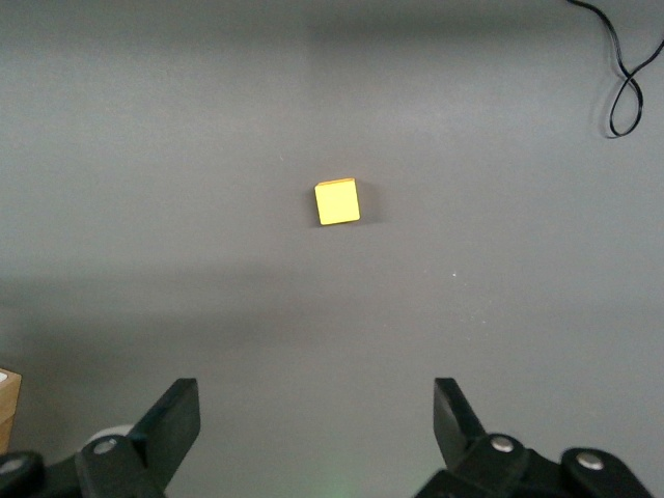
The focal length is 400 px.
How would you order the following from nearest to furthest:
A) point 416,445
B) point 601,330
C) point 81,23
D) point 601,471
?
point 601,471
point 81,23
point 601,330
point 416,445

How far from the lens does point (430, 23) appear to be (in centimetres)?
50.2

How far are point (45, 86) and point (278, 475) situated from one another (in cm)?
68.2

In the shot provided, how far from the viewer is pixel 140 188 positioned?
565mm

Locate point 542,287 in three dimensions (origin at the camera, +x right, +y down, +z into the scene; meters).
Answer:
(0.299, 0.054, 0.576)

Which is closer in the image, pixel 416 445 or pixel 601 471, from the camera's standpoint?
pixel 601 471

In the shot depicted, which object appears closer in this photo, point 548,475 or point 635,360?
point 548,475

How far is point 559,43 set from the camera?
50.1 cm

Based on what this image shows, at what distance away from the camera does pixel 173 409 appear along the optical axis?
0.425 ft

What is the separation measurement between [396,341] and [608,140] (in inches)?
15.66

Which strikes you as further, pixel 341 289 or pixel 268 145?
pixel 341 289

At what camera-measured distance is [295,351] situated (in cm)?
61.4

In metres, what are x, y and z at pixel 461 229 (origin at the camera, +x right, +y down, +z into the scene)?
(0.177, -0.029, 0.561)

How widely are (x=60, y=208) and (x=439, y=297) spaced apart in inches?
22.24

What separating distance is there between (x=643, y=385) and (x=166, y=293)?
0.736 m

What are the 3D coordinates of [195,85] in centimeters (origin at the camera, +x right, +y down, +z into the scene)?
(-18.5, -21.9, 53.0)

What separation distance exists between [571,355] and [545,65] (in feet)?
1.355

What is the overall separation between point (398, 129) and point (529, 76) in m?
0.178

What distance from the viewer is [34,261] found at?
0.598m

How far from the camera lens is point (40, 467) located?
10.1cm

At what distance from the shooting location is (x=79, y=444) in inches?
26.43

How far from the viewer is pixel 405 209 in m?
0.557

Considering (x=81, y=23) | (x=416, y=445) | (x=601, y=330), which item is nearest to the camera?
(x=81, y=23)
